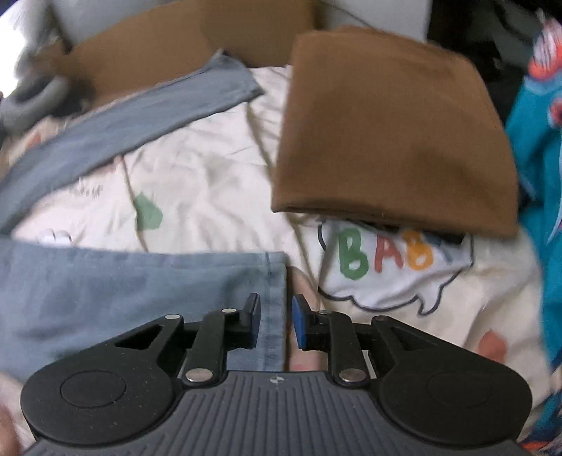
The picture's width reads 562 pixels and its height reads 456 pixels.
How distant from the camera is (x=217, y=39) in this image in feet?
1.409

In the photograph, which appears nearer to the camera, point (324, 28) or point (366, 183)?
point (366, 183)

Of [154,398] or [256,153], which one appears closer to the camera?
[154,398]

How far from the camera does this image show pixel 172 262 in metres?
0.262

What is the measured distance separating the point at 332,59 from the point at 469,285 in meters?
0.279

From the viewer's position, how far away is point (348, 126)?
223mm

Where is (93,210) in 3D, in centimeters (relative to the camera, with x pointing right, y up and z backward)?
(-28.9, 4.6, -33.0)

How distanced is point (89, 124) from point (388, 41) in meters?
0.641

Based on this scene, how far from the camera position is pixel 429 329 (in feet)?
0.638

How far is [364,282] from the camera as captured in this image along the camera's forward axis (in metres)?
0.228

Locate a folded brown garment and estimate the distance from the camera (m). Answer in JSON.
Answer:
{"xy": [386, 140], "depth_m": 0.217}

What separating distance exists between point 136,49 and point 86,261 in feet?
1.988

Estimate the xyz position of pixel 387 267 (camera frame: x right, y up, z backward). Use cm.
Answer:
(10.1, -2.5, -23.0)

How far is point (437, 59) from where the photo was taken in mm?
247

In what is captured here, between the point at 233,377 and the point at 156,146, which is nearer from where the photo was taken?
the point at 233,377

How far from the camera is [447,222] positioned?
0.204 meters

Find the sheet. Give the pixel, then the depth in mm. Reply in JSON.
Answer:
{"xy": [211, 182], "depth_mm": 310}

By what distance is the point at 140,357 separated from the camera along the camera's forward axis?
0.061 metres

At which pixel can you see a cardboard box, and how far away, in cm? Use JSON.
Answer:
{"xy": [176, 46], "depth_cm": 46.7}

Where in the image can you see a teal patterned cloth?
[537,158]

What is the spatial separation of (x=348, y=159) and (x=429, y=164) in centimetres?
7.9
